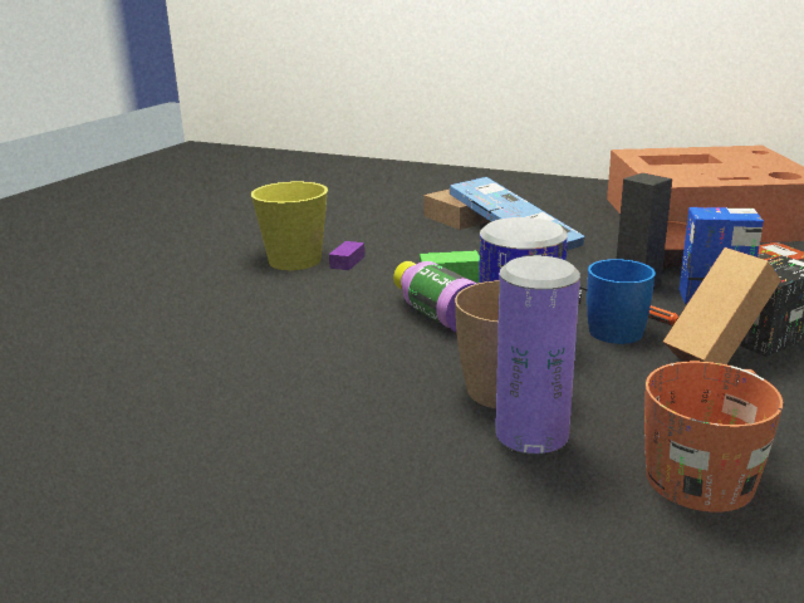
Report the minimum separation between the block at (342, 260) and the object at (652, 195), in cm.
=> 28.8 centimetres
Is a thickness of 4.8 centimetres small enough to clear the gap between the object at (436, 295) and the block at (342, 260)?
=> Yes
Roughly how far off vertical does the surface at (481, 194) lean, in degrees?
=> 78°
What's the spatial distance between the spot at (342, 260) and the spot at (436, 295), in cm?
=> 19.5 centimetres
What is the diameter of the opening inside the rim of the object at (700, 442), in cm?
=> 7.9 centimetres
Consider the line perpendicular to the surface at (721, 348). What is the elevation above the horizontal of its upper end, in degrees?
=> 0°
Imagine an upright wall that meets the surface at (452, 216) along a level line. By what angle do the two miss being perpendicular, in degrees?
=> 90°
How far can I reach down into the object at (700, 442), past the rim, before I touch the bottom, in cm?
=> 6.2 centimetres
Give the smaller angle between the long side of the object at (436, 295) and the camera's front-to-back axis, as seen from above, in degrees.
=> 33°
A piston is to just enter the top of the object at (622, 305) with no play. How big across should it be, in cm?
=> 5.4 centimetres
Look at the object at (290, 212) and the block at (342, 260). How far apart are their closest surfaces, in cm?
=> 1.6 centimetres
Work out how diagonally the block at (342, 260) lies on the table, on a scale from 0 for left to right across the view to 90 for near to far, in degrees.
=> 70°
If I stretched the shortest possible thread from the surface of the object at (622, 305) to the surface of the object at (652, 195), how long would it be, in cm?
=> 6.9 centimetres
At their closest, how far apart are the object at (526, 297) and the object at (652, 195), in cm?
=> 27.4 centimetres
